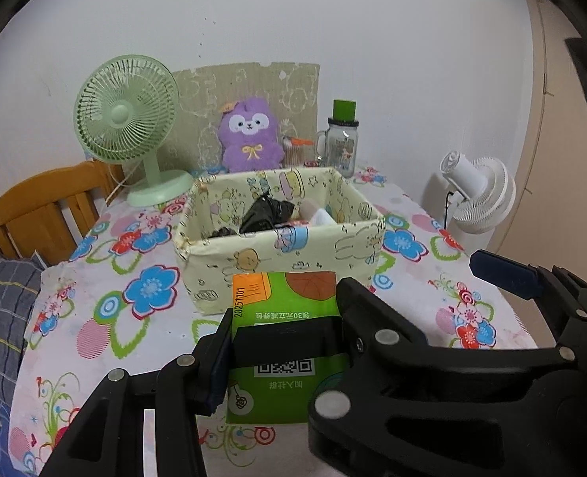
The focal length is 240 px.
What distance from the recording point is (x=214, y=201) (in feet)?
1.059

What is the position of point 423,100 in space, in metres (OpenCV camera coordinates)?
(0.420, -0.455, 0.614)

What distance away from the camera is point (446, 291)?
0.905ft

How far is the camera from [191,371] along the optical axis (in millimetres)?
64

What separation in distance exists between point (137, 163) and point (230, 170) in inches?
12.23

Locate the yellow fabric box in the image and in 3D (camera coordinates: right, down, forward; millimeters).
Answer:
[283, 249], at (-9, 9, 206)

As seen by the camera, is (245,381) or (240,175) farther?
(240,175)

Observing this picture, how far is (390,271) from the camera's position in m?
0.308

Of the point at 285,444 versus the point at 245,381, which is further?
the point at 285,444

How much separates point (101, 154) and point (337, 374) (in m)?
0.514

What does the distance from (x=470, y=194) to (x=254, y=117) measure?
68.8 centimetres

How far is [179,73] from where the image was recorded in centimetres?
46.1

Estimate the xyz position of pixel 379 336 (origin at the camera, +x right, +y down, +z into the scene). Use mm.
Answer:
(25, 28, 63)

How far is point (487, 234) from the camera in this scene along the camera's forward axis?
101.6 centimetres

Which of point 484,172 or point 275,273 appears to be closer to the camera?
point 275,273

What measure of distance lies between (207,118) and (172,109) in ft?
0.669

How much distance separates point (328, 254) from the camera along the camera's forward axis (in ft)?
0.733

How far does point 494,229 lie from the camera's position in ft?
3.268
